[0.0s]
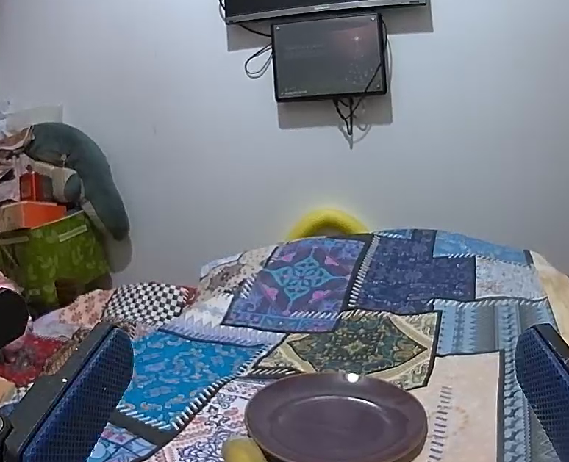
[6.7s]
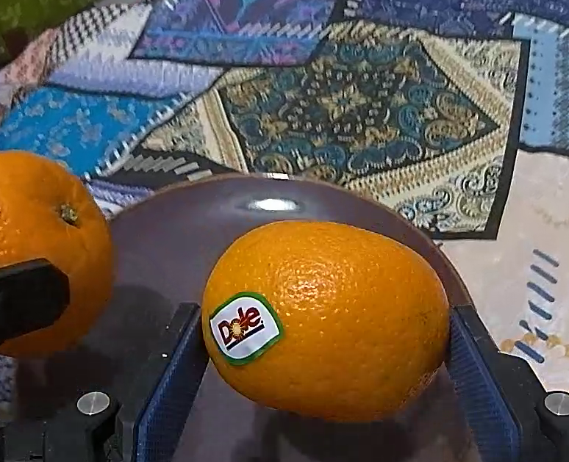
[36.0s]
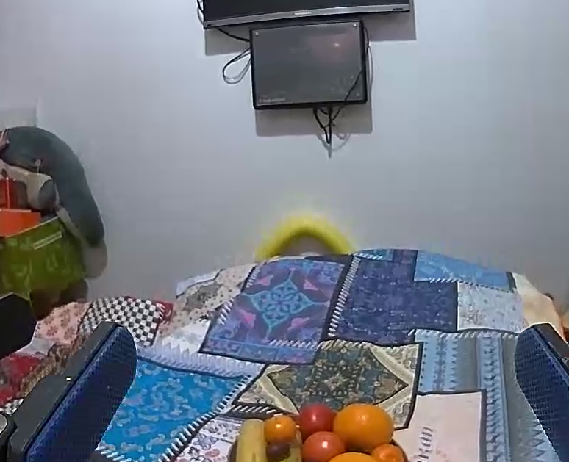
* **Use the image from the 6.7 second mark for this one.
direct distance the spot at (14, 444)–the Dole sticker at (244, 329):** 53 mm
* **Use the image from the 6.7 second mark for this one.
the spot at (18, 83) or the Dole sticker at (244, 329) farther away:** The spot at (18, 83)
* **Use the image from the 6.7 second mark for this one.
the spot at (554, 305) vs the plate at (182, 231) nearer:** The spot at (554, 305)
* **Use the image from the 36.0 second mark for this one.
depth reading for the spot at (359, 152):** 1553 mm
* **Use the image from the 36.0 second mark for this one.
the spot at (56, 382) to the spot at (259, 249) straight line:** 1627 mm
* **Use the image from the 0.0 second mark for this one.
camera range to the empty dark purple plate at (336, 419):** 471 mm
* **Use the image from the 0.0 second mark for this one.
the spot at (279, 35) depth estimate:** 1473 mm
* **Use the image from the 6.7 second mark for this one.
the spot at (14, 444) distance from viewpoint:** 67 mm
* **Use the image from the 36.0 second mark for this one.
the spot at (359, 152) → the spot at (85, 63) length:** 1169 mm
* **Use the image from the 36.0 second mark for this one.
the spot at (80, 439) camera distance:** 88 mm
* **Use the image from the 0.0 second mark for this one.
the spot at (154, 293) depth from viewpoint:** 1171 mm
